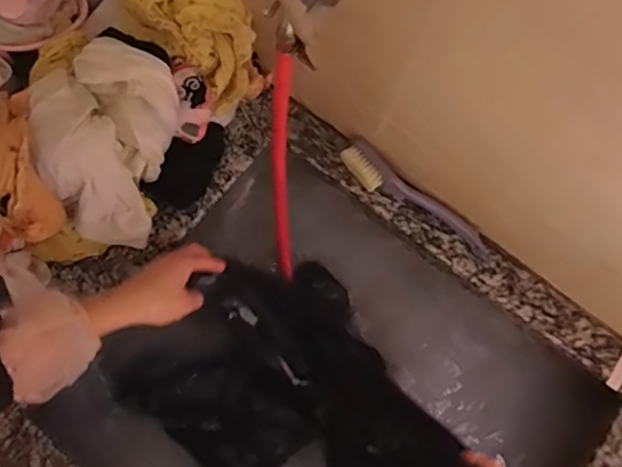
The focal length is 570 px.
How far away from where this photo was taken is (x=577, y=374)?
2.577 feet

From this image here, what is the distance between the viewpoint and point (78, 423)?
0.773 metres

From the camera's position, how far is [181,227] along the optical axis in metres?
0.714

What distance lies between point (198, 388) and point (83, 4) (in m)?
0.537

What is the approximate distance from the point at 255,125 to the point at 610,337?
52.4 cm

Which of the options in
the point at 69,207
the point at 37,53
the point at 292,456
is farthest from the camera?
the point at 292,456

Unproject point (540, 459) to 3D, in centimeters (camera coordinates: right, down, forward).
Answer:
(29.6, 29.3, 76.9)

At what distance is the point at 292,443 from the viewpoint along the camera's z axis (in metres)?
0.780

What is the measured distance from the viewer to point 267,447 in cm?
78.2

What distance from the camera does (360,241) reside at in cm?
85.8

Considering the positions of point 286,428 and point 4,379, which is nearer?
point 4,379

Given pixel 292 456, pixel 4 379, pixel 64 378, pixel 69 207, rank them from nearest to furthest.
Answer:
pixel 4 379, pixel 64 378, pixel 69 207, pixel 292 456

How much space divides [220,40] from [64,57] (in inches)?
7.74

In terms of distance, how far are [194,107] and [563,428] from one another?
625 mm

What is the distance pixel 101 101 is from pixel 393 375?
53.2 cm

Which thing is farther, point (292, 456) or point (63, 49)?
point (292, 456)

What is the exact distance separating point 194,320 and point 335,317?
0.204m

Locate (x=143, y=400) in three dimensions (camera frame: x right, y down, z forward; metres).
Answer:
(-0.228, 0.227, 0.753)

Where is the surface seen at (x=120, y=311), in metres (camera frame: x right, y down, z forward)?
(-0.185, 0.075, 0.533)

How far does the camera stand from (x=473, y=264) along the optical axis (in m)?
0.749

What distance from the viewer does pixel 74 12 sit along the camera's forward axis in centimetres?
71.9

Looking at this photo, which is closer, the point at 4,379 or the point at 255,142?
the point at 4,379

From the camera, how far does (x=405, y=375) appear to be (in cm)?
81.3
